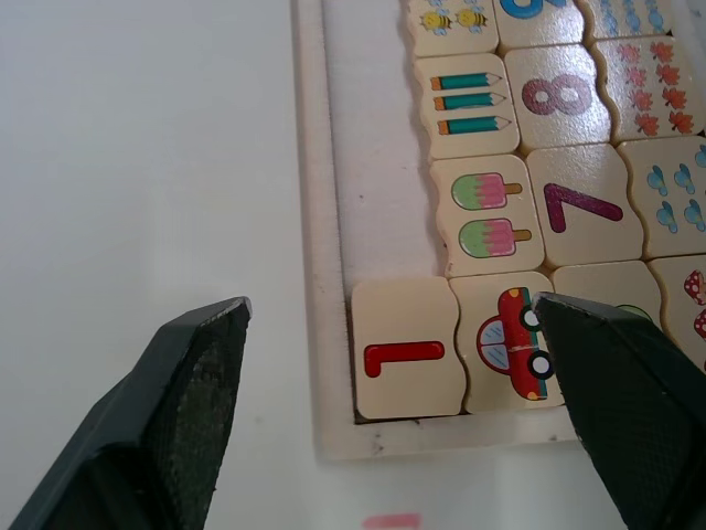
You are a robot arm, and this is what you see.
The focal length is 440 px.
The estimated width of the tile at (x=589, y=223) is 26 mm.
